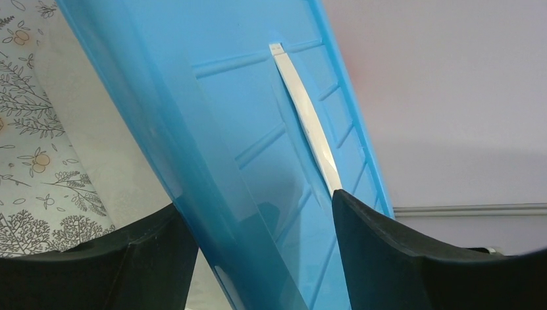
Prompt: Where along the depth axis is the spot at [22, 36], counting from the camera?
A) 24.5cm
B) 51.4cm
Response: A

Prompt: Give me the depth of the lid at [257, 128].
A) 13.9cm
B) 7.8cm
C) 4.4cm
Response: A

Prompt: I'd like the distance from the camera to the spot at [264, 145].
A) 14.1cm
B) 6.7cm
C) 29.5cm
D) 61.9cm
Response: A

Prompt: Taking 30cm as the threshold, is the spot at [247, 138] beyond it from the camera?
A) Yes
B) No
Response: B

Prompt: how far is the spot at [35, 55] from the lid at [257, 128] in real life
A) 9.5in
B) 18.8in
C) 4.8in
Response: A

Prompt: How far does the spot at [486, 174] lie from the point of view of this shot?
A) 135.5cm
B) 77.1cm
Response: B

